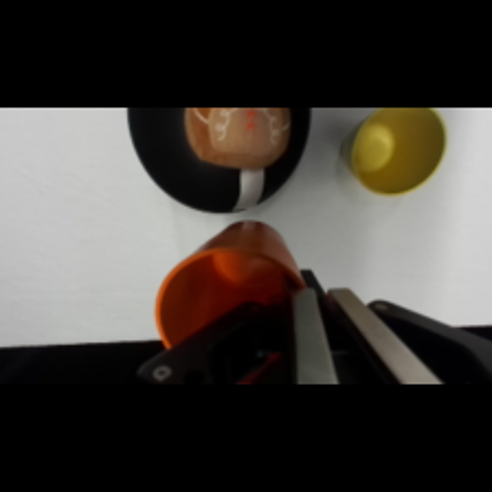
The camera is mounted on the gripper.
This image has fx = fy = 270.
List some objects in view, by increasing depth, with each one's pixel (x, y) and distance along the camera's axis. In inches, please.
1. brown toy: [222, 137]; 9.3 in
2. black plate: [159, 137]; 11.2 in
3. yellow cup: [396, 150]; 11.6 in

